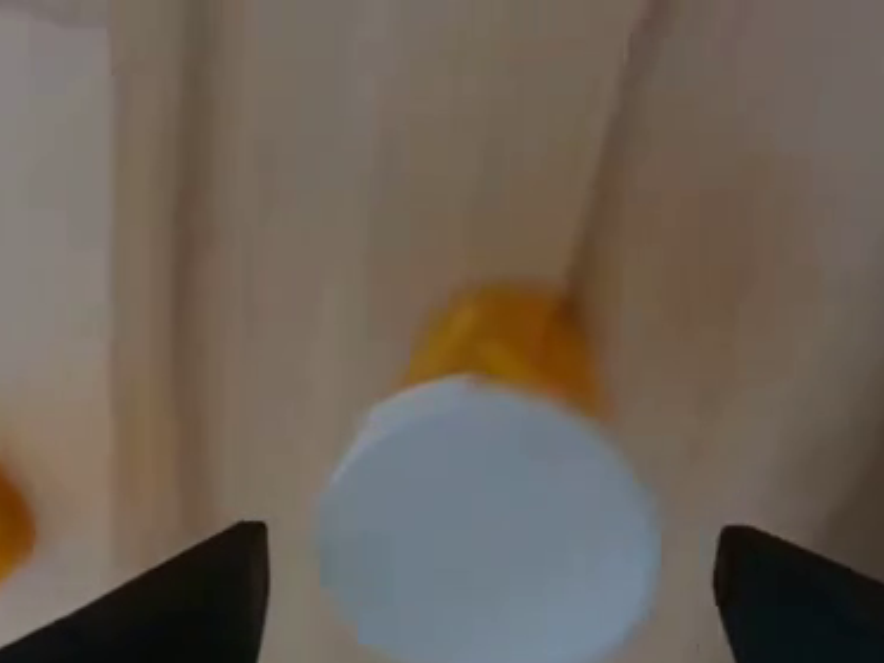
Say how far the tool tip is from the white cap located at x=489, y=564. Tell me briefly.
About 1cm straight-line.
